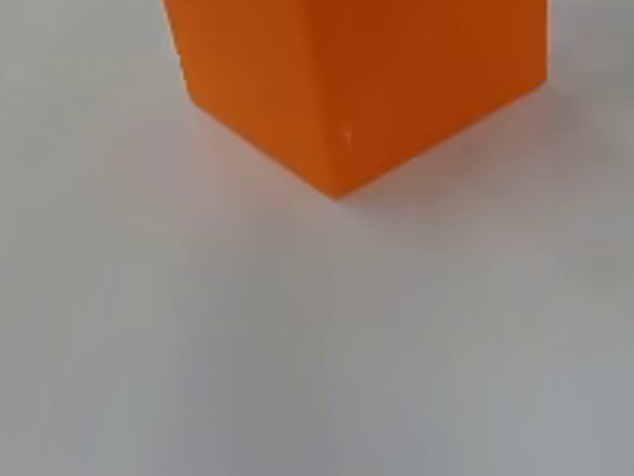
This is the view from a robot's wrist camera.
Query: which is deeper the sheet at (249, 393) or the surface at (27, 197)
Result: the surface at (27, 197)
Query: Distance of the surface at (120, 165) relative to the sheet at (249, 393)?
Result: approx. 6.3 cm
Query: I'd like the distance from the camera to the surface at (387, 8).
Result: approx. 14.9 cm
